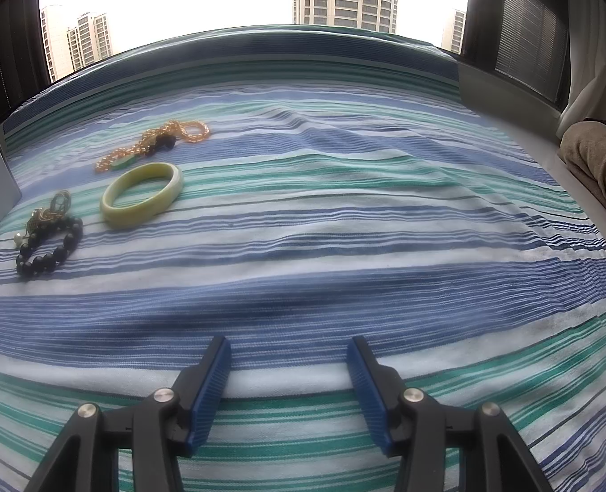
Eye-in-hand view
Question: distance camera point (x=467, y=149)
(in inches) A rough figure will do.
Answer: approximately 12 inches

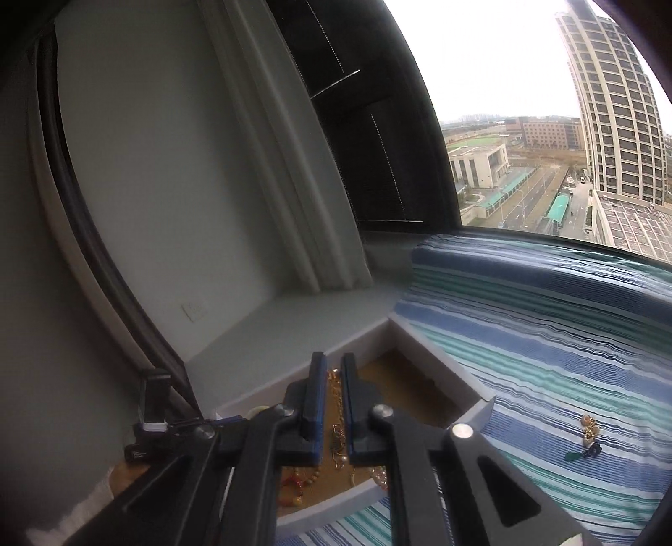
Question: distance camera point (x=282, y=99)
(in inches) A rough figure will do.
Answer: approximately 24 inches

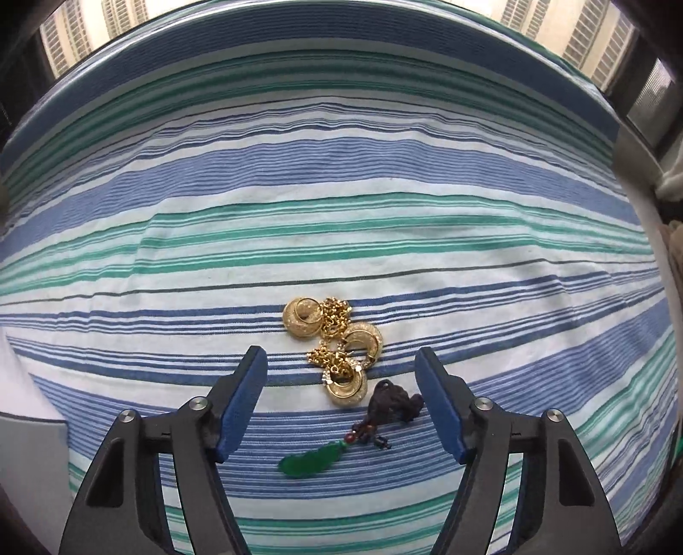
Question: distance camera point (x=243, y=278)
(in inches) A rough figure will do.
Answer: approximately 6 inches

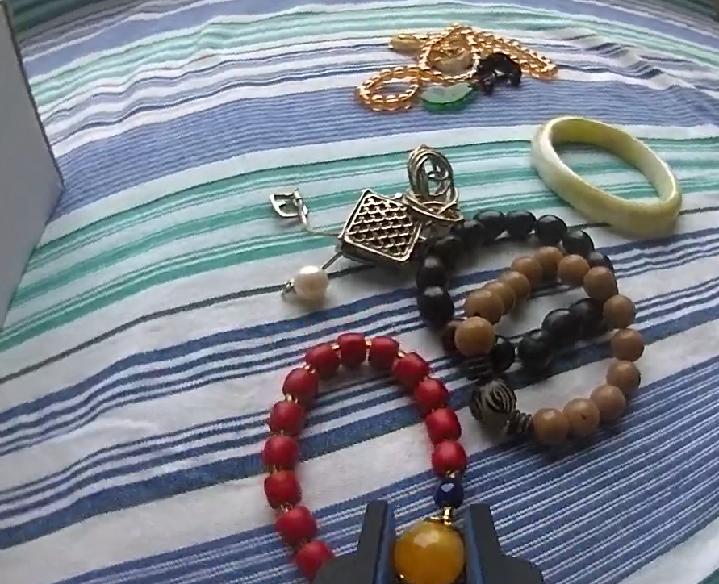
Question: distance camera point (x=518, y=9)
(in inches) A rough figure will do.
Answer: approximately 14 inches

